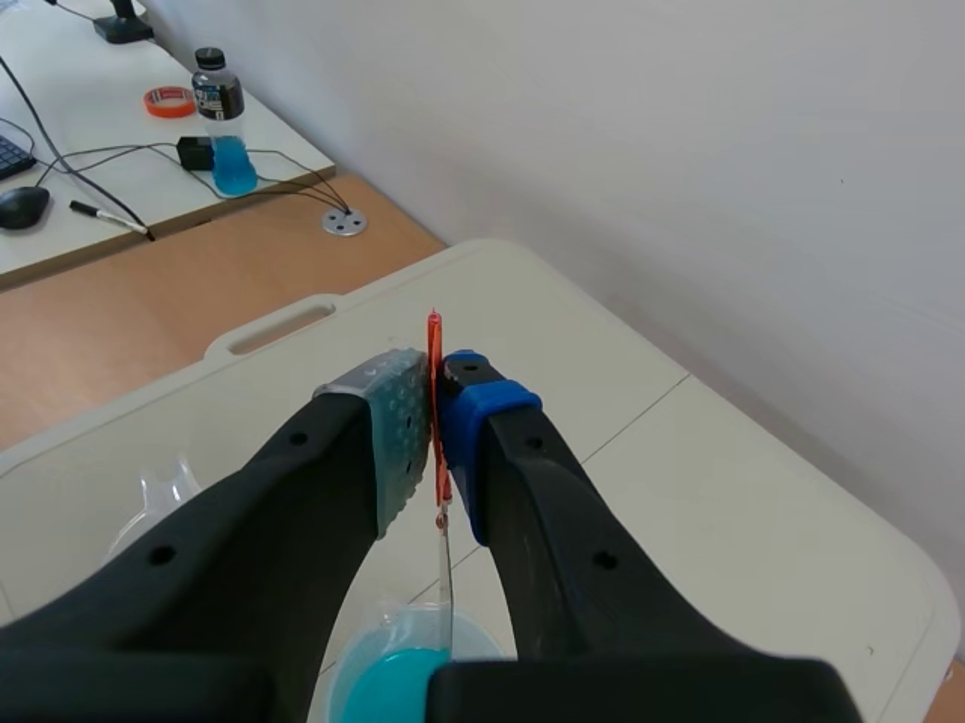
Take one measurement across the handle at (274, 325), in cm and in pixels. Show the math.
True size ≈ 13.4 cm
Edge pixels: (205, 358), (339, 296)
Size in the image = √((339 − 205)² + (358 − 296)²) = 148 px
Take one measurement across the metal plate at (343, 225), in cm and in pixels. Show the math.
True size ≈ 7.2 cm
Edge pixels: (323, 222), (367, 222)
Size in the image = 367 − 323 = 44 px
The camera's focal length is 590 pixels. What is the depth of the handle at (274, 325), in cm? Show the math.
Distance from the camera = focal length × true size ÷ size in the image = 590 × 13.4 ÷ 148 = 53.4 cm
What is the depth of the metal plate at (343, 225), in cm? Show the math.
Distance from the camera = focal length × true size ÷ size in the image = 590 × 7.2 ÷ 44 = 96.5 cm
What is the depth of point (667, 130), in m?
0.61
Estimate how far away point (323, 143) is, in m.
1.13
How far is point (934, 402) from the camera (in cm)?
53.8
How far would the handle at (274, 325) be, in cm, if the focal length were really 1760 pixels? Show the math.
Distance from the camera = focal length × true size ÷ size in the image = 1760 × 13.4 ÷ 148 = 159.4 cm
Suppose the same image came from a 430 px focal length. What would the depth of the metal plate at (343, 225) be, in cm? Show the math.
Distance from the camera = focal length × true size ÷ size in the image = 430 × 7.2 ÷ 44 = 70.4 cm
